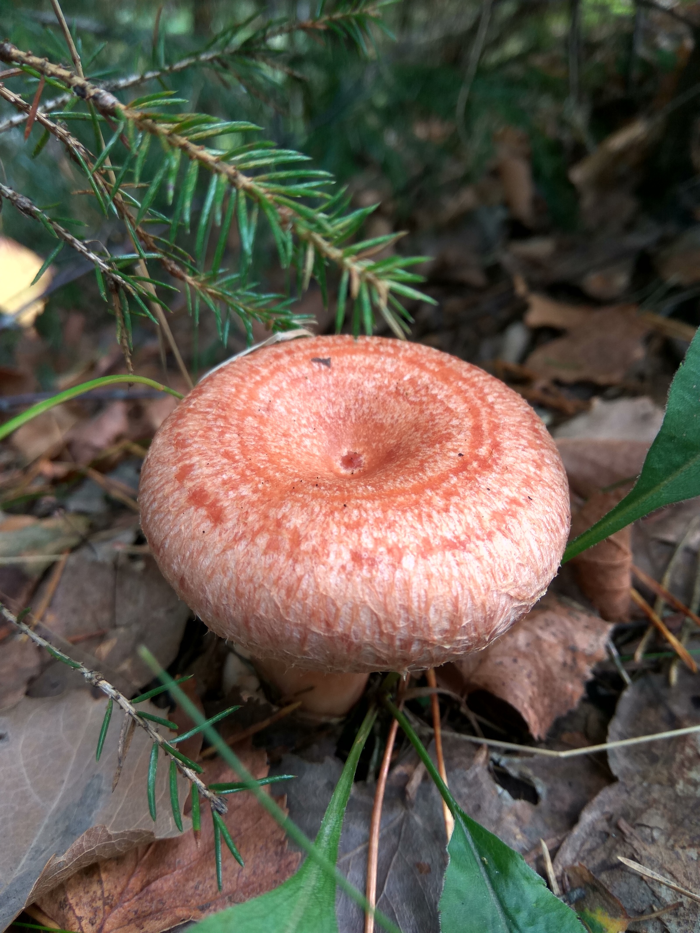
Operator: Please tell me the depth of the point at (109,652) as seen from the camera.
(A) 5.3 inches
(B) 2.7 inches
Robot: (A) 5.3 inches
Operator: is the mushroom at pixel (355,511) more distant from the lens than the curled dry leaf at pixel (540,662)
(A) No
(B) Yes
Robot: (A) No
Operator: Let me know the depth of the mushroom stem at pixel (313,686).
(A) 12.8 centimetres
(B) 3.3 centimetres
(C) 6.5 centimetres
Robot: (A) 12.8 centimetres
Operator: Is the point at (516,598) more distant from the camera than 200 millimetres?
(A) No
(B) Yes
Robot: (A) No
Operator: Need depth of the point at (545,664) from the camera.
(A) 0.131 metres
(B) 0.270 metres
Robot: (A) 0.131 metres
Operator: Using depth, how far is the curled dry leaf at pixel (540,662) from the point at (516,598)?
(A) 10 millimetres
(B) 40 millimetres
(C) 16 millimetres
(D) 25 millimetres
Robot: (B) 40 millimetres
